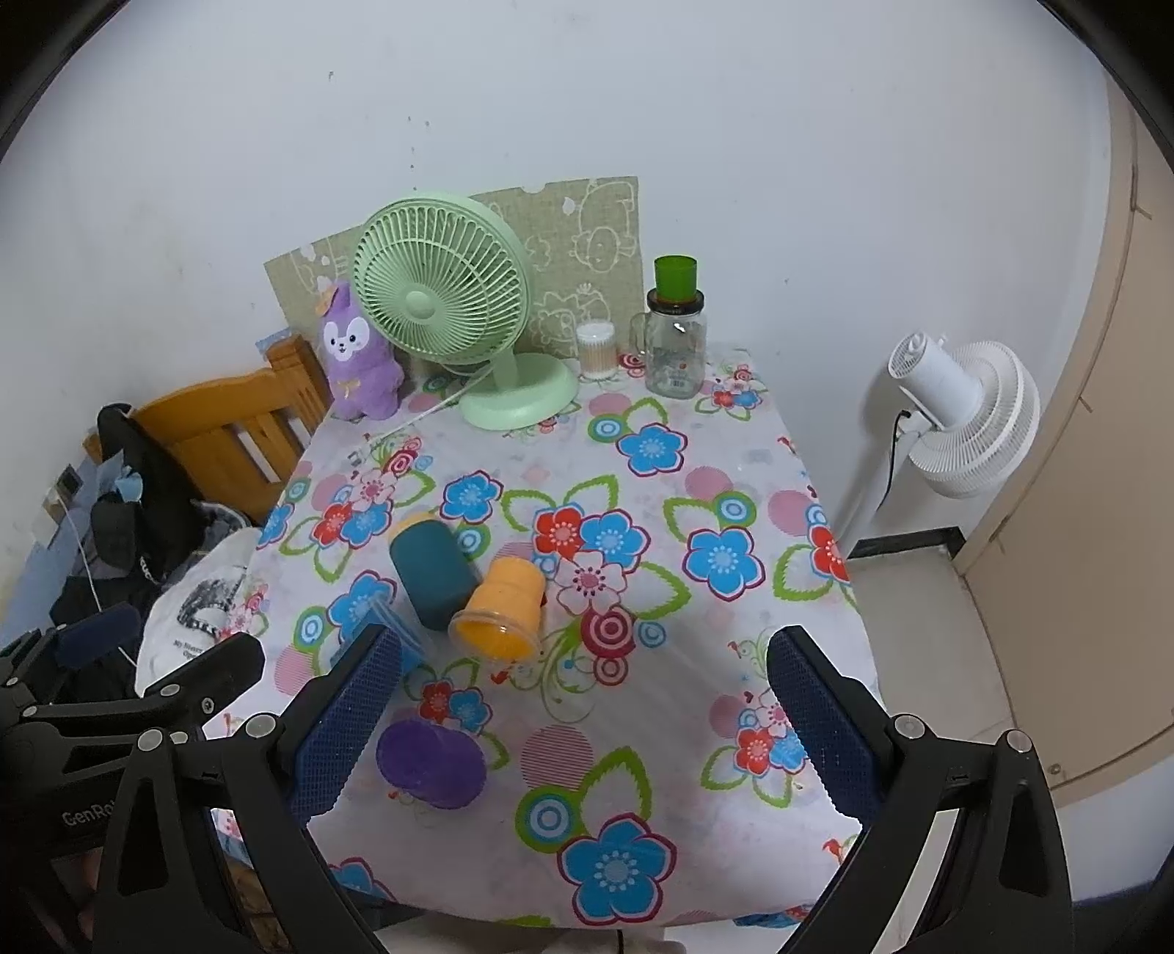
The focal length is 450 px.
Measured from the camera, is the green lid at (674, 269) closer or farther than the orange cup at (499, 621)?
A) closer
B) farther
B
To get to the purple plush toy at (365, 376) in this view, which way must the green lid at (674, 269) slide, left or right?
A) left
B) right
A
Which side of the image would the green fan at (442, 279) move toward on its way to the green lid at (674, 269), the left or the right?
A) left
B) right
B
